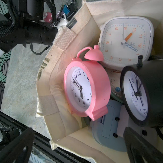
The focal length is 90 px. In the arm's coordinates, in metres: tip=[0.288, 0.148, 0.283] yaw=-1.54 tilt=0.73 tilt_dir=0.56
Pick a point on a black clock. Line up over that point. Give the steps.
Black clock: pixel (156, 91)
Spot straight below the gripper: (94, 117)
Gap right in the image ≈ 0.080 m
Gap up in the image ≈ 0.041 m
Image right, in the arm's axes = (cos(yaw), sin(yaw)) = (cos(-1.54), sin(-1.54)) = (0.031, -1.000)
Image up, in the arm's axes = (-sin(yaw), cos(yaw)) = (1.000, 0.031)
Move = gap right × image right + gap up × image up = 0.080 × (0.031, -1.000) + 0.041 × (1.000, 0.031) = (0.043, -0.079) m
New position = tip + move = (0.288, 0.148) + (0.043, -0.079) = (0.331, 0.069) m
Length of the move = √(0.043² + (-0.079)²) = 0.090 m
Lined up already (within 0.02 m)? 0.090 ≥ 0.02, so no
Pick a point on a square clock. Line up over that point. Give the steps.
Square clock: pixel (126, 41)
Spot straight below the gripper: (94, 117)
Gap right in the image ≈ 0.058 m
Gap up in the image ≈ 0.131 m
Image right, in the arm's axes = (cos(yaw), sin(yaw)) = (cos(-1.54), sin(-1.54)) = (0.031, -1.000)
Image up, in the arm's axes = (-sin(yaw), cos(yaw)) = (1.000, 0.031)
Move = gap right × image right + gap up × image up = 0.058 × (0.031, -1.000) + 0.131 × (1.000, 0.031) = (0.133, -0.054) m
New position = tip + move = (0.288, 0.148) + (0.133, -0.054) = (0.421, 0.094) m
Length of the move = √(0.133² + (-0.054)²) = 0.144 m
Lined up already (within 0.02 m)? 0.144 ≥ 0.02, so no
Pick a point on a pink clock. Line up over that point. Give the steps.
Pink clock: pixel (85, 90)
Spot straight below the gripper: (94, 117)
Gap right in the image ≈ -0.020 m
Gap up in the image ≈ 0.046 m
Image right, in the arm's axes = (cos(yaw), sin(yaw)) = (cos(-1.54), sin(-1.54)) = (0.031, -1.000)
Image up, in the arm's axes = (-sin(yaw), cos(yaw)) = (1.000, 0.031)
Move = gap right × image right + gap up × image up = -0.020 × (0.031, -1.000) + 0.046 × (1.000, 0.031) = (0.045, 0.021) m
New position = tip + move = (0.288, 0.148) + (0.045, 0.021) = (0.333, 0.169) m
Length of the move = √(0.045² + 0.021²) = 0.050 m
Lined up already (within 0.02 m)? 0.050 ≥ 0.02, so no
